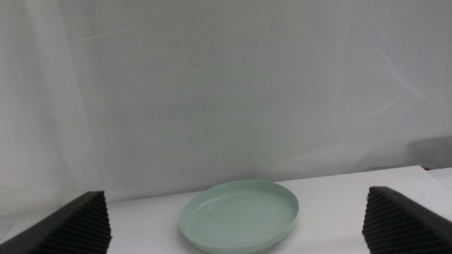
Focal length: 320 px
end effector tip to the green bowl at <240, 214> distance - 410 mm
